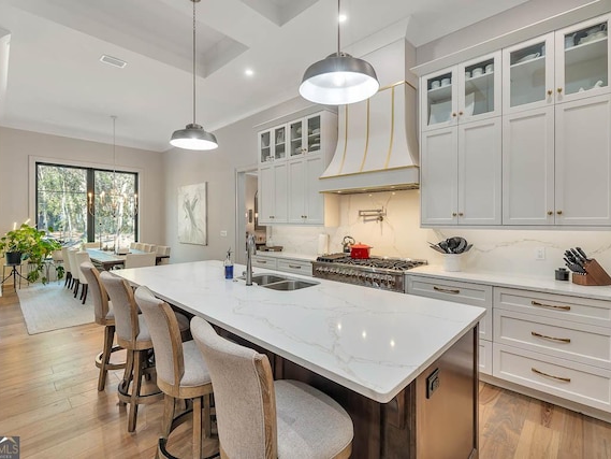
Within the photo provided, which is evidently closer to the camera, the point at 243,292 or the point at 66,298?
the point at 243,292

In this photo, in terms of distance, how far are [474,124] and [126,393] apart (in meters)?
3.45

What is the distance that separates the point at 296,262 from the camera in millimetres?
4108

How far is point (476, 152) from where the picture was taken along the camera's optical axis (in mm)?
2819

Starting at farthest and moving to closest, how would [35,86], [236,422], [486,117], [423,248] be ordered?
[35,86], [423,248], [486,117], [236,422]

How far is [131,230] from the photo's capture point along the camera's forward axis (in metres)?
7.77

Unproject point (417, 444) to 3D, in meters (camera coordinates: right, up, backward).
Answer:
(0.41, -0.78, -1.17)

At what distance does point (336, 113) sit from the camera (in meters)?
4.07

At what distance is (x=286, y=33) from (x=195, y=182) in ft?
14.1

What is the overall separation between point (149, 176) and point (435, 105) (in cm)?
708

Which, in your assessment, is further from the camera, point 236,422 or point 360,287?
point 360,287

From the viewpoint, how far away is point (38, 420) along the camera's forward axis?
2.08 m

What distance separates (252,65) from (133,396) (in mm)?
3672

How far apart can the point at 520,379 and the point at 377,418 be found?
72.4 inches

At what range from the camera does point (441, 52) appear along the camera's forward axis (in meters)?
3.28

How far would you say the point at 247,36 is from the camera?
328 centimetres

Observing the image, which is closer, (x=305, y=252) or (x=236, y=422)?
(x=236, y=422)

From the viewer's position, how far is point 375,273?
3185mm

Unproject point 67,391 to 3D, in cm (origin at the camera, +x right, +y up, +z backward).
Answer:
(-188, -128, -244)

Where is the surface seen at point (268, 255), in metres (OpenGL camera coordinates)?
(-0.53, -0.37, -4.55)

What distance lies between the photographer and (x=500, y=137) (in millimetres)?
2683

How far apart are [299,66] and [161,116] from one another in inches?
124

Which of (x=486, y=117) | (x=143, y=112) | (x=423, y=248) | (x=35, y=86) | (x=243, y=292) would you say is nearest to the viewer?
(x=243, y=292)
